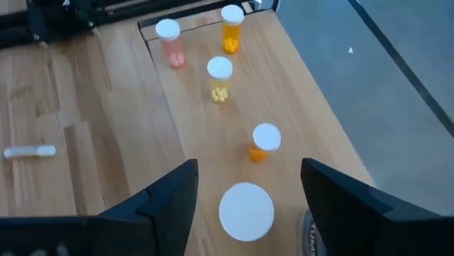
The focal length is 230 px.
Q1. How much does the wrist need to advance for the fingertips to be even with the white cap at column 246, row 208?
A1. 5.5cm.

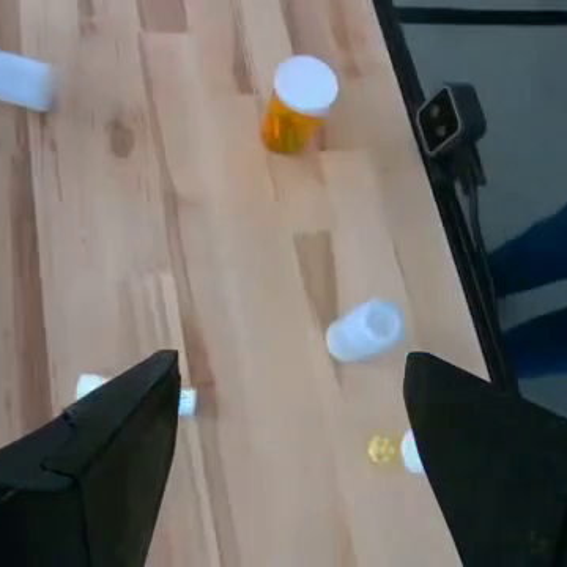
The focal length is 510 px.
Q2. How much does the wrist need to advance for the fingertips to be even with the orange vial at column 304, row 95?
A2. 28.1cm.

